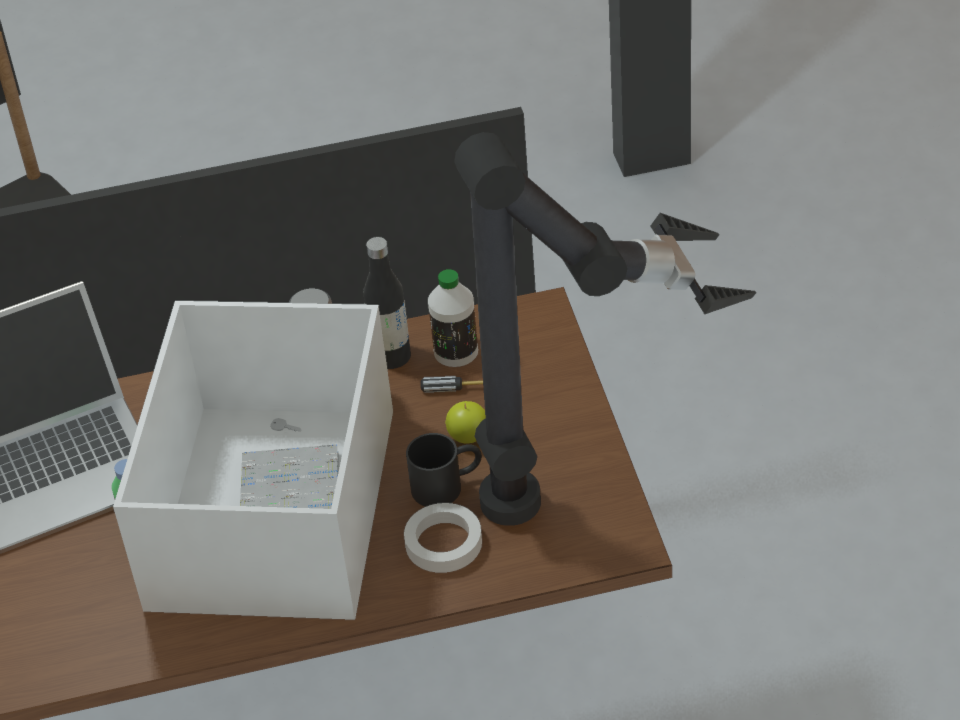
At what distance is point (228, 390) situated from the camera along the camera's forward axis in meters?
3.152

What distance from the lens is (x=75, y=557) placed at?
2.993 meters

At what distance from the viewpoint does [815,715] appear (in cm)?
381.1

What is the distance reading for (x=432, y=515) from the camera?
2.976 m

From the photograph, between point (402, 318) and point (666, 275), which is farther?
point (402, 318)

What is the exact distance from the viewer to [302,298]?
10.409ft

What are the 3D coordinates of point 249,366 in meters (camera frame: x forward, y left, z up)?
(3.110, 0.344, -0.010)

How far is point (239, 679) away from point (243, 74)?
75.90 inches

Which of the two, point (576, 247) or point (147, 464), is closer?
point (576, 247)

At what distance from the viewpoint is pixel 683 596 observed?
4.029 m

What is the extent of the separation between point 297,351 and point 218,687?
1100mm

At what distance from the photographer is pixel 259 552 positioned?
2.795 meters

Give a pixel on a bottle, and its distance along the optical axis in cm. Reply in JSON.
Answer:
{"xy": [452, 321], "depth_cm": 315.2}

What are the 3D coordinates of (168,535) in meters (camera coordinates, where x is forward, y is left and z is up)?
(2.790, 0.416, -0.235)

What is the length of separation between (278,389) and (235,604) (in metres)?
0.392

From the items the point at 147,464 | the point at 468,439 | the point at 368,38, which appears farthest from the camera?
the point at 368,38

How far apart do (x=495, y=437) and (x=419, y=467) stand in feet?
0.472

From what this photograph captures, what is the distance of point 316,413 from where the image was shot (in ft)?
10.376
